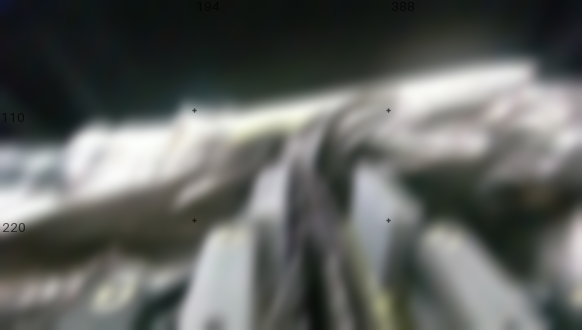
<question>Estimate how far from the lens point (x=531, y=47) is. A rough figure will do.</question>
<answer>4ft</answer>
